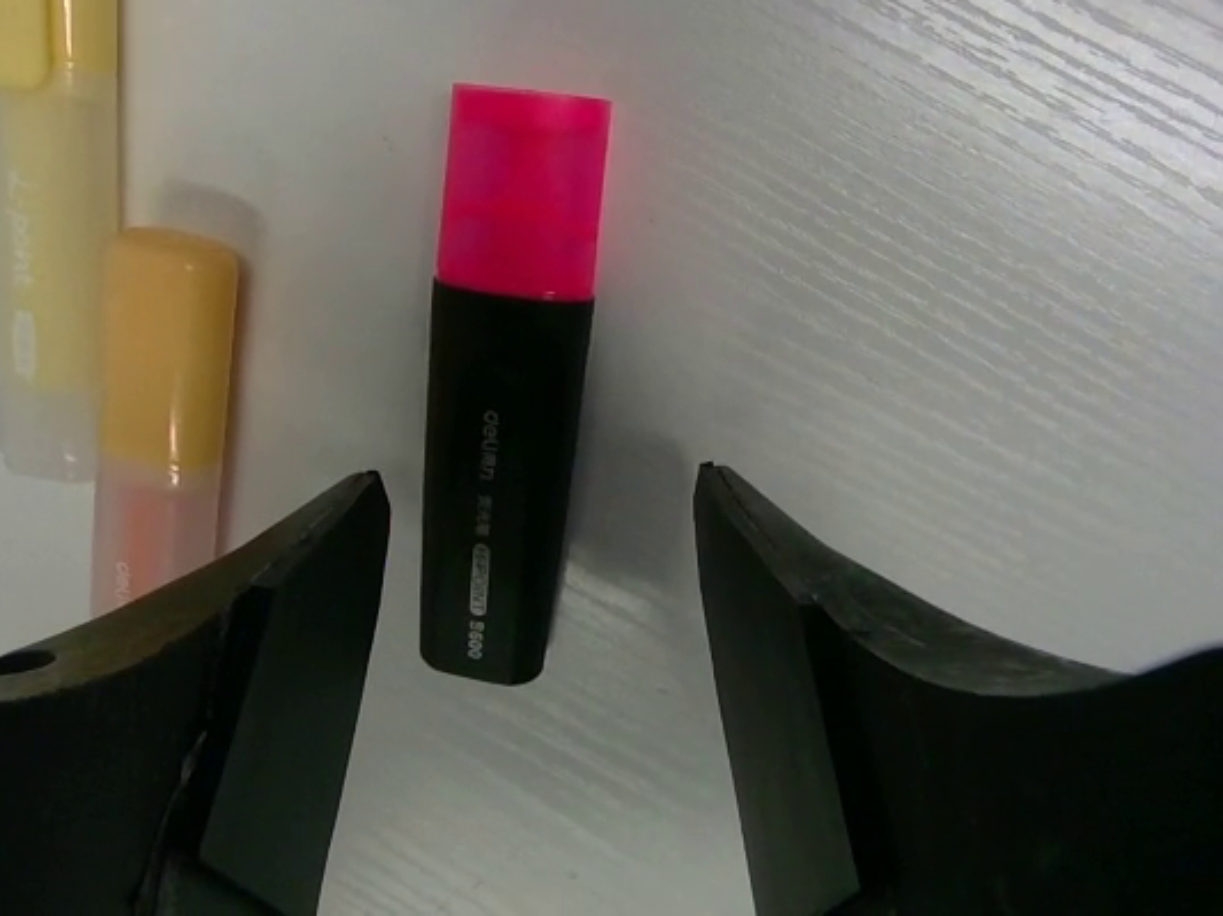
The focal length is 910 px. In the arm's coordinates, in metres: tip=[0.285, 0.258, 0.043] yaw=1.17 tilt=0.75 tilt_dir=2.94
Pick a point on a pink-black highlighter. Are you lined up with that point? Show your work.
Pink-black highlighter: pixel (510, 412)
Where the gripper would land if it went straight down: (546, 479)
Offset right in the picture ~ -0.005 m
Offset up in the picture ~ 0.012 m
Picture right, in the arm's axes = (cos(yaw), sin(yaw)) = (cos(1.17), sin(1.17)) = (0.390, 0.921)
Picture up, in the arm's axes = (-sin(yaw), cos(yaw)) = (-0.921, 0.390)
Move = offset right * picture right + offset up * picture up = -0.005 * (0.390, 0.921) + 0.012 * (-0.921, 0.390) = (-0.013, 0.000) m
New position = tip + move = (0.285, 0.258) + (-0.013, 0.000) = (0.272, 0.258) m
Distance to move = sqrt((-0.013)**2 + 0.000**2) = 0.013 m
Lined up (within 0.02 m)? 0.013 < 0.02, so yes
